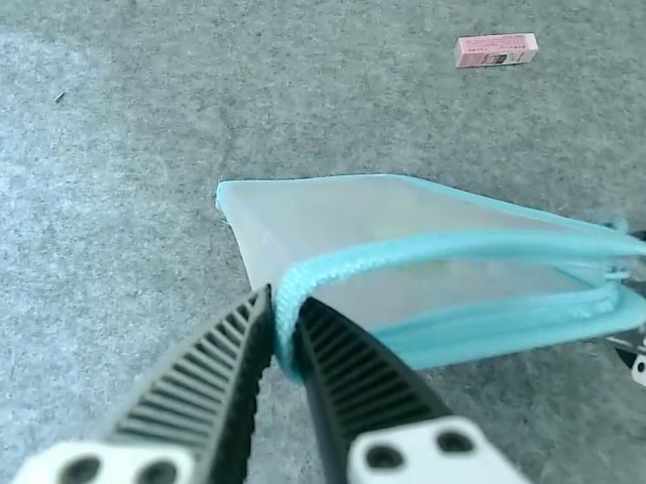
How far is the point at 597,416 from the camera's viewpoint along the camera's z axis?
0.269 meters

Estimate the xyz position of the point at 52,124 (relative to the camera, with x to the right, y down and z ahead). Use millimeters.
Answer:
(-191, -86, 325)

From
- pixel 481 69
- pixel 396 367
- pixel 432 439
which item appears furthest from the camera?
pixel 481 69

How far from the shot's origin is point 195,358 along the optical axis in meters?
0.101

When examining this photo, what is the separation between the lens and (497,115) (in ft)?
1.075

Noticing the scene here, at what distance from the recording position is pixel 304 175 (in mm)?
313

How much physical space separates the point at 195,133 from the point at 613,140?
29.4cm

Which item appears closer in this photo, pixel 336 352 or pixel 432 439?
pixel 432 439

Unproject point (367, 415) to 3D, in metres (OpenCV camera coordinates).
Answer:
(0.009, 0.032, 0.086)

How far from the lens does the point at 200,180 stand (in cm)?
31.2

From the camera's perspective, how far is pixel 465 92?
333mm

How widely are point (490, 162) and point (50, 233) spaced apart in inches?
11.81

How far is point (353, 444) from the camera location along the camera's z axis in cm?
7.9

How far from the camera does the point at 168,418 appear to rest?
85 millimetres

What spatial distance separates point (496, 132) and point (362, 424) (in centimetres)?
28.9

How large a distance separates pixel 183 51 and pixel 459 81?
206 mm

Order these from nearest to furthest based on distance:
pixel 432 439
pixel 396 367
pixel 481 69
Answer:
1. pixel 432 439
2. pixel 396 367
3. pixel 481 69

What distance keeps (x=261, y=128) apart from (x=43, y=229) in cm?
16.0

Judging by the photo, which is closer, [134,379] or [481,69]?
[134,379]

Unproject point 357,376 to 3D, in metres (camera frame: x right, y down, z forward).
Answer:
(0.008, 0.028, 0.095)

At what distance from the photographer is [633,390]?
0.894ft

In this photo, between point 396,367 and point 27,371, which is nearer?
point 396,367

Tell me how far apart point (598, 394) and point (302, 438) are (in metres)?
0.178
